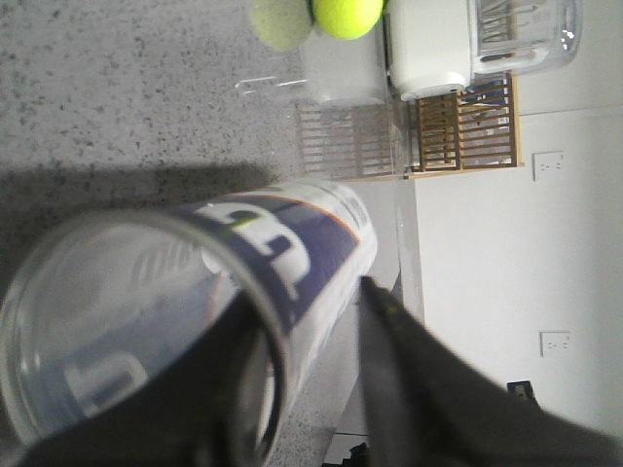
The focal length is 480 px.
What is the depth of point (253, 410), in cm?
9.3
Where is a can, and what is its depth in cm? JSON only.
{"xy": [118, 292], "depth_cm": 16.0}
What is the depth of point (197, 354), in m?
0.09
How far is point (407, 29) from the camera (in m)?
0.90
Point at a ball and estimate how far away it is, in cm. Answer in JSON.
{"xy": [343, 18], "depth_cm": 41.6}
